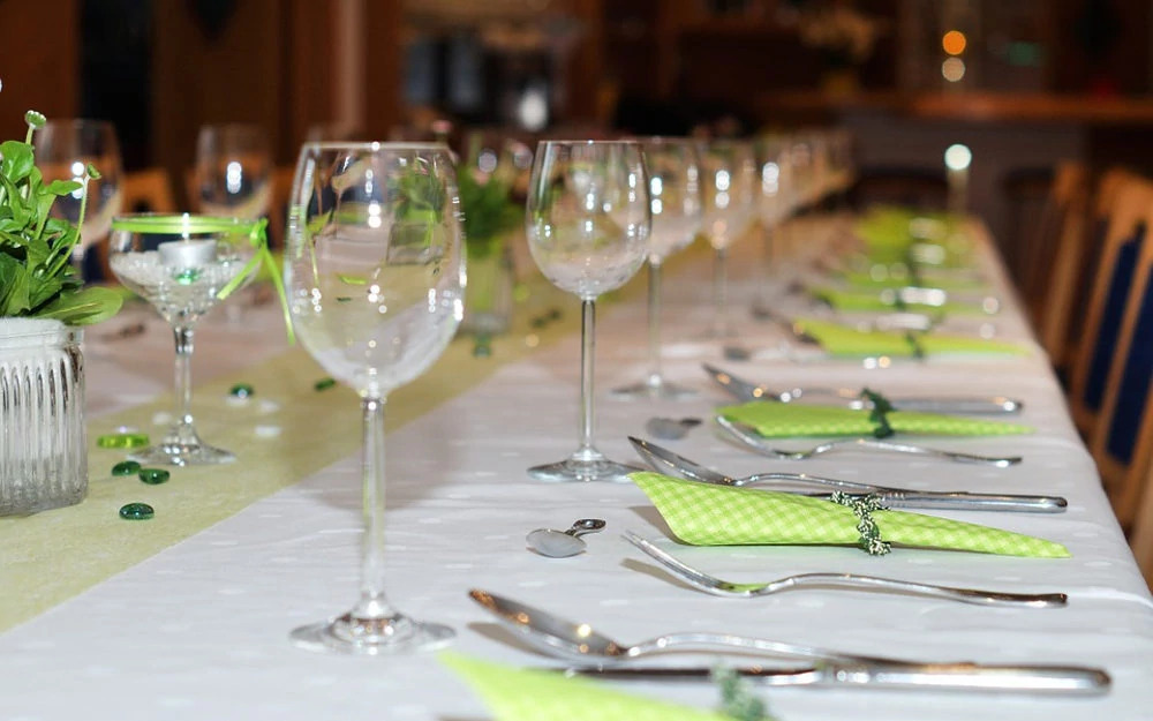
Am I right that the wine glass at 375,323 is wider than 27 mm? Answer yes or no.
yes
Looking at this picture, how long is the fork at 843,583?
approx. 194 mm
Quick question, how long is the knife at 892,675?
approx. 211 mm
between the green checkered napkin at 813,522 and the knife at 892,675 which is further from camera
the green checkered napkin
